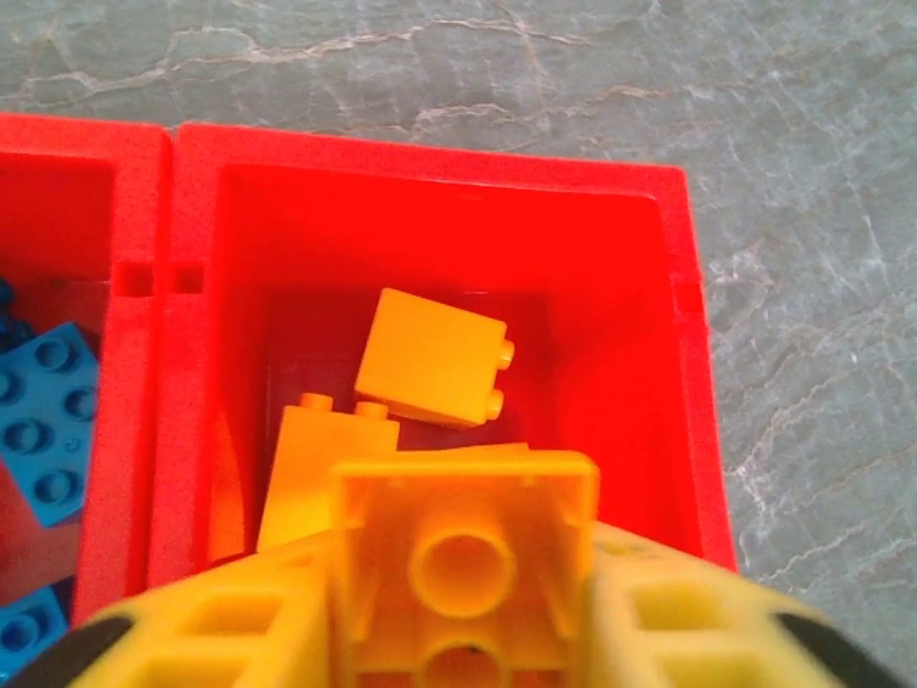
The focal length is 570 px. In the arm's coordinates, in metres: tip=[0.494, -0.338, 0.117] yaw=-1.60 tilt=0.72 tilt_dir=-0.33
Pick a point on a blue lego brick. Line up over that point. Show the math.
Blue lego brick: pixel (49, 376)
Spot straight below the gripper: (458, 554)
Error right in the image ≈ -0.095 m
Error up in the image ≈ 0.040 m
Image right, in the arm's axes = (cos(yaw), sin(yaw)) = (cos(-1.60), sin(-1.60)) = (-0.029, -1.000)
Image up, in the arm's axes = (-sin(yaw), cos(yaw)) = (1.000, -0.029)
Move = error right × image right + error up × image up = -0.095 × (-0.029, -1.000) + 0.040 × (1.000, -0.029) = (0.043, 0.094) m
New position = tip + move = (0.494, -0.338) + (0.043, 0.094) = (0.537, -0.244) m
Length of the move = √(0.043² + 0.094²) = 0.103 m
Lined up before moving (within 0.02 m)? 0.103 ≥ 0.02, so no
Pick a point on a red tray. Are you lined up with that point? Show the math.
Red tray: pixel (294, 225)
Spot straight below the gripper: (458, 554)
Error right in the image ≈ -0.031 m
Error up in the image ≈ 0.074 m
Image right, in the arm's axes = (cos(yaw), sin(yaw)) = (cos(-1.60), sin(-1.60)) = (-0.029, -1.000)
Image up, in the arm's axes = (-sin(yaw), cos(yaw)) = (1.000, -0.029)
Move = error right × image right + error up × image up = -0.031 × (-0.029, -1.000) + 0.074 × (1.000, -0.029) = (0.075, 0.029) m
New position = tip + move = (0.494, -0.338) + (0.075, 0.029) = (0.569, -0.309) m
Length of the move = √(0.075² + 0.029²) = 0.080 m
Lined up (within 0.02 m)? 0.080 ≥ 0.02, so no
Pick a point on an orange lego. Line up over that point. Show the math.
Orange lego: pixel (434, 357)
Spot straight below the gripper: (458, 554)
Error right in the image ≈ 0.009 m, ignoring height (the point only appears left of the landing spot because of the viewpoint)
Error up in the image ≈ 0.046 m
Image right, in the arm's axes = (cos(yaw), sin(yaw)) = (cos(-1.60), sin(-1.60)) = (-0.029, -1.000)
Image up, in the arm's axes = (-sin(yaw), cos(yaw)) = (1.000, -0.029)
Move = error right × image right + error up × image up = 0.009 × (-0.029, -1.000) + 0.046 × (1.000, -0.029) = (0.046, -0.010) m
New position = tip + move = (0.494, -0.338) + (0.046, -0.010) = (0.540, -0.348) m
Length of the move = √(0.046² + (-0.010)²) = 0.047 m
Lined up before moving (within 0.02 m)? 0.047 ≥ 0.02, so no
